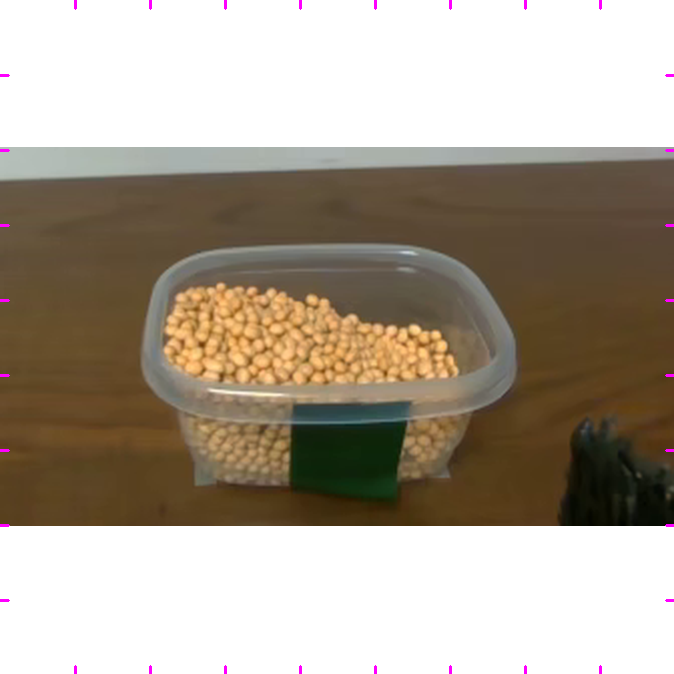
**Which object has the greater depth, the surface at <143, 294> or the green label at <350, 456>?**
the surface at <143, 294>

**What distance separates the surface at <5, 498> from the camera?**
28.8 cm

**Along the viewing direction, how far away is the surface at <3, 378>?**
35.3 cm

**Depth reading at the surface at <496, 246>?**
50.6 cm

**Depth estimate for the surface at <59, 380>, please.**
35.4 cm

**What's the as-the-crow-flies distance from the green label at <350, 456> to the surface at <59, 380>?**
18.0 cm

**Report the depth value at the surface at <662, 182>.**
61.2 cm

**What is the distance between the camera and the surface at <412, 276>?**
34.4 cm

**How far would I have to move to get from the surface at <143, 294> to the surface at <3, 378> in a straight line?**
11.1 cm

